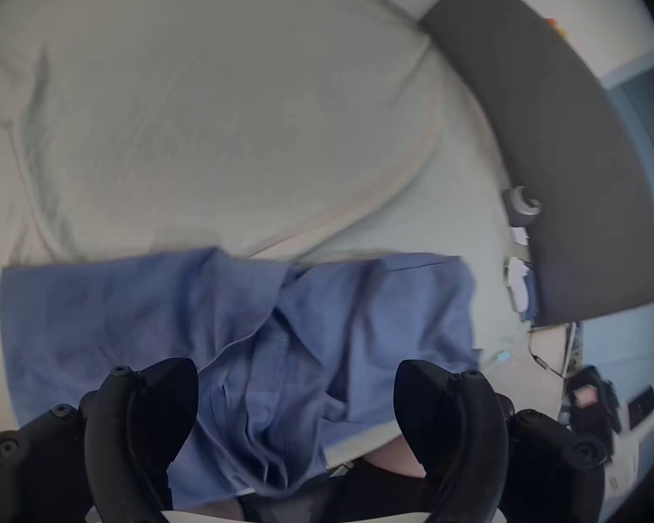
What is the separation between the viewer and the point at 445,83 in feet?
1.657

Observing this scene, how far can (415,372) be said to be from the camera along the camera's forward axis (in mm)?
88

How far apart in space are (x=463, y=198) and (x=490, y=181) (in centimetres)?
20.4

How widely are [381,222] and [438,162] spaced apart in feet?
0.626

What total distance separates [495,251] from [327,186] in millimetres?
389

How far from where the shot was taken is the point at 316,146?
211 millimetres

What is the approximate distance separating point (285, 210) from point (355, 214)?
69mm

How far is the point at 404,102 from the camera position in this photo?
1.068ft

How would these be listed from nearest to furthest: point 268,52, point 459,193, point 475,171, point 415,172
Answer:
point 268,52
point 415,172
point 459,193
point 475,171

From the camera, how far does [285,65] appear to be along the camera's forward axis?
0.213m

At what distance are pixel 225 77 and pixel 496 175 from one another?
2.135 ft

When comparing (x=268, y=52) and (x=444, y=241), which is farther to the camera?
(x=444, y=241)

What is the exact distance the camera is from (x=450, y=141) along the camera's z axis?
15.21 inches

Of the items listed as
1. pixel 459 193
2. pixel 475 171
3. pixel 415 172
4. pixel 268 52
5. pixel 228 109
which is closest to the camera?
pixel 228 109

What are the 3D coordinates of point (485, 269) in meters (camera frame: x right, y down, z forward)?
(0.278, 0.016, 0.369)

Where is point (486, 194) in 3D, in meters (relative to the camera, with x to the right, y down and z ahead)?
(0.339, -0.134, 0.430)

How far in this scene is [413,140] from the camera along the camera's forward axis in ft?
1.002

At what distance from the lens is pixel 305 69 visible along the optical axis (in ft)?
0.743

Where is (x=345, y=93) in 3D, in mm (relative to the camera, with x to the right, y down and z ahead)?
(28, -206, 252)

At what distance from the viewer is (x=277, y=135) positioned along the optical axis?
19.1 cm

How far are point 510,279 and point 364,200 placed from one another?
0.434 metres

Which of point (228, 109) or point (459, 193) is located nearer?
point (228, 109)

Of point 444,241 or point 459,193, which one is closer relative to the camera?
point 444,241
